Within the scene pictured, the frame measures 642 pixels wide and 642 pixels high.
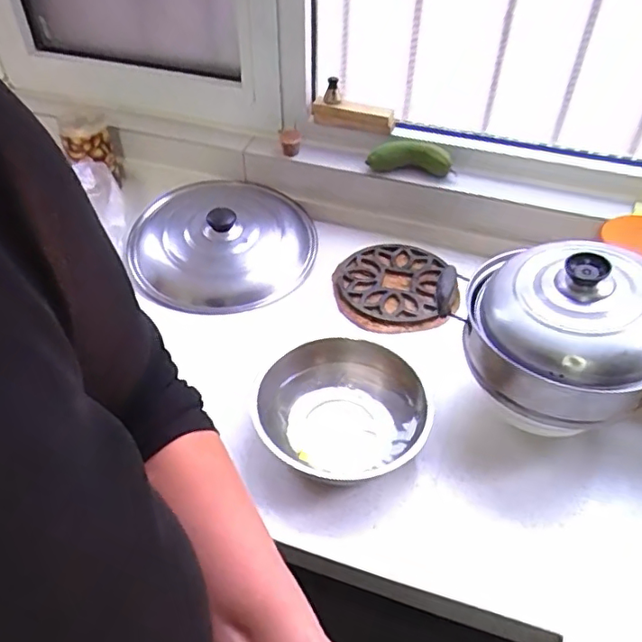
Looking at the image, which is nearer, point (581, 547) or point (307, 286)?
point (581, 547)

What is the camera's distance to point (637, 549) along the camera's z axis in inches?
25.37

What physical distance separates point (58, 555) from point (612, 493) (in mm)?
647

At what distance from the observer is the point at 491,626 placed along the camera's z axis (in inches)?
22.74

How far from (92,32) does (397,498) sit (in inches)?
37.14

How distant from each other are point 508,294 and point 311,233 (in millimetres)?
420

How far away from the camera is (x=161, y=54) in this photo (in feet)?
3.426

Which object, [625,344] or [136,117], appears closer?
[625,344]

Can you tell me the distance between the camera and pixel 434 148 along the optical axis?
0.974 meters

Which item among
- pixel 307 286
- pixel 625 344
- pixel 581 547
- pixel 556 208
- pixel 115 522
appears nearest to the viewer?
pixel 115 522

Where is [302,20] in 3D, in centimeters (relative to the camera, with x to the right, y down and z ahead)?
(-2.7, -44.2, 85.5)

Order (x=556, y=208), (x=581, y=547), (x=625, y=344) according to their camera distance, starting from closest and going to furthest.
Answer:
1. (x=625, y=344)
2. (x=581, y=547)
3. (x=556, y=208)

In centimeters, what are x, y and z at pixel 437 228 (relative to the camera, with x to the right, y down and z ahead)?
(20.1, -15.9, 100.4)

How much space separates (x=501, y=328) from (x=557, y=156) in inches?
20.12

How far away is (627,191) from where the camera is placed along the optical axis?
3.210 ft

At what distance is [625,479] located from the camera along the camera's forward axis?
68.8cm

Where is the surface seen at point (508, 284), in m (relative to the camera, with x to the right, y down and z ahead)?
(0.222, -0.043, 0.689)

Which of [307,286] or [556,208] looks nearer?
[556,208]

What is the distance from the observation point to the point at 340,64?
1049 millimetres

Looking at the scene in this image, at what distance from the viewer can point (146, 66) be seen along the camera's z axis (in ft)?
3.646

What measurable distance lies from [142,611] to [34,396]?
99 mm

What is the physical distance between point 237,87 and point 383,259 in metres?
0.392

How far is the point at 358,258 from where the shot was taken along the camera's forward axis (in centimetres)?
95.5
